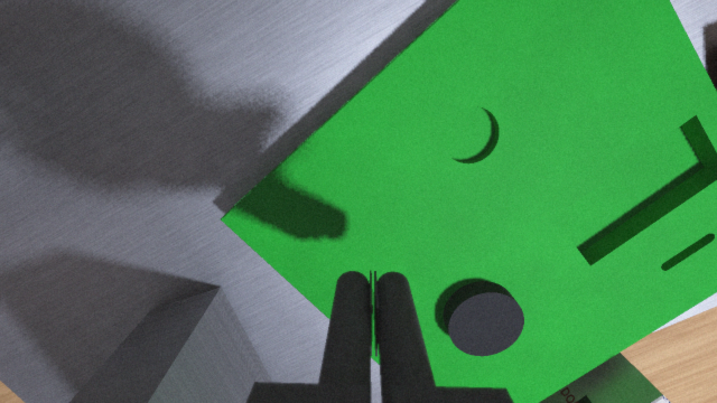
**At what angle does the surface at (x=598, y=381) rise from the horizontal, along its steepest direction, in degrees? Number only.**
90

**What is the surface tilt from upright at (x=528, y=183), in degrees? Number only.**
90

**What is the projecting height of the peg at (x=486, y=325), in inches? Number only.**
0.4

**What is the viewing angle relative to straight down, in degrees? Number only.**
18

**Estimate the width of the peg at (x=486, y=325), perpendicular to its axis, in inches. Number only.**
1.6

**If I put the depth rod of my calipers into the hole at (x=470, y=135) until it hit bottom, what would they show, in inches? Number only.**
0.2

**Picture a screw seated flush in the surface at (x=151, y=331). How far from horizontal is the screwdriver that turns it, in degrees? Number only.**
0

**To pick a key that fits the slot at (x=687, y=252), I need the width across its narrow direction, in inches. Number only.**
0.2

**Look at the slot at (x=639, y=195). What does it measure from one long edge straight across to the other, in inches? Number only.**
1.5

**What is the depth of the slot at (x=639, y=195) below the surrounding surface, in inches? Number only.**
0.5

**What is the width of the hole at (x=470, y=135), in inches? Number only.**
1.1

